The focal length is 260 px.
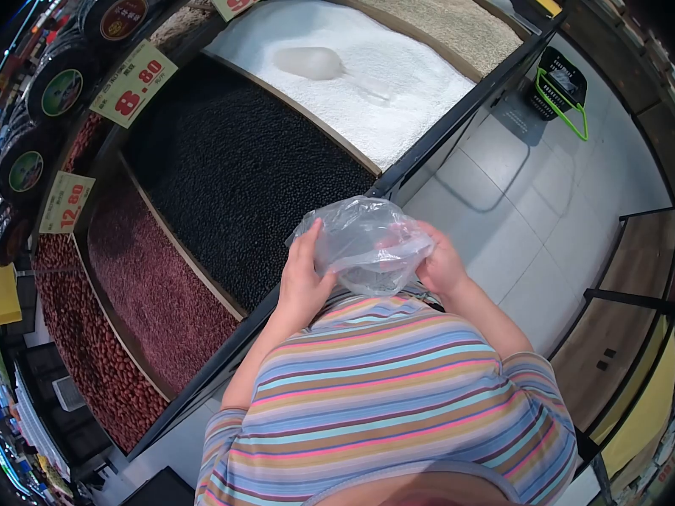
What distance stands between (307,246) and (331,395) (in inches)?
8.27

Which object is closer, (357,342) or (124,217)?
(357,342)

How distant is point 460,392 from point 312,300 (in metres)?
0.23

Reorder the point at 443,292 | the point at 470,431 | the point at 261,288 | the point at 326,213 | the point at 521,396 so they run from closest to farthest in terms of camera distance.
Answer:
the point at 470,431 → the point at 521,396 → the point at 443,292 → the point at 326,213 → the point at 261,288

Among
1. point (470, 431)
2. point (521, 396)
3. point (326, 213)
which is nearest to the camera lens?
point (470, 431)

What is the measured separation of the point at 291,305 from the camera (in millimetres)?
349

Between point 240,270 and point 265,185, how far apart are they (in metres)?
0.19

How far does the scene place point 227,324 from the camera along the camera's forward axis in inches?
23.52

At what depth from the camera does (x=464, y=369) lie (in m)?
0.21

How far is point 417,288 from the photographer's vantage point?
17.26 inches

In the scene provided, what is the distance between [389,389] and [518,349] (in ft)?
0.86

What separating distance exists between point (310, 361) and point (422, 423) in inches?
5.00

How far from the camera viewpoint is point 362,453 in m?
0.15

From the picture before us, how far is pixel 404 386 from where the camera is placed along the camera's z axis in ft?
0.67

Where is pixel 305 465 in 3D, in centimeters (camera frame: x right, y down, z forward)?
(-2.4, 16.4, 15.2)

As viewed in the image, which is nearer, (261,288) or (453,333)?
(453,333)

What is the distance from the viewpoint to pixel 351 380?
0.22 meters

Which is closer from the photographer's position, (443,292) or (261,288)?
(443,292)

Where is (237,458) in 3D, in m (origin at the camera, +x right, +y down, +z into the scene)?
(-0.095, 0.195, 0.177)

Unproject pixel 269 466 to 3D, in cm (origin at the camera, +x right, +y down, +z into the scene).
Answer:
(-5.6, 17.7, 15.7)

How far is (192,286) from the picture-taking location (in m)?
0.56

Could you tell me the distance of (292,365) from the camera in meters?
0.25

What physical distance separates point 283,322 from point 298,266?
0.08 meters
